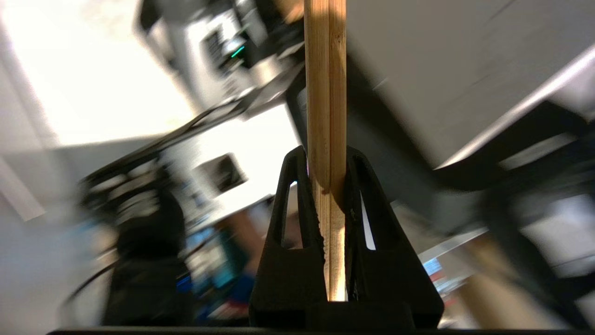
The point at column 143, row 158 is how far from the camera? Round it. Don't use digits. fifteen inches
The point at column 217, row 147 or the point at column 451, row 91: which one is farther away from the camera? the point at column 217, row 147
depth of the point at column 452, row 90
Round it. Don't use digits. six inches
